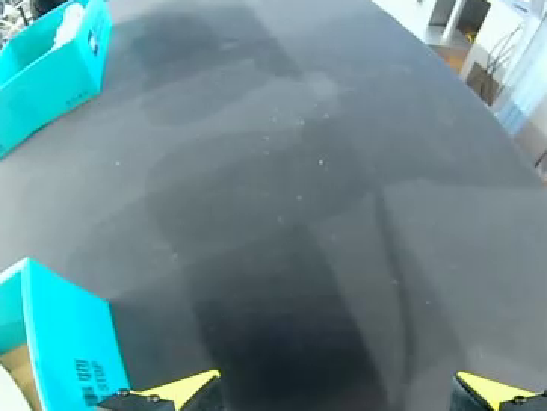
Depth reading at pixel column 305, row 139?
Approximately 42.6 cm

For the log: distance between the box @ column 71, row 357 and pixel column 305, row 139?
Approximately 37.1 cm

I'd like the distance from the camera to pixel column 402, row 32.
Approximately 58.6 cm

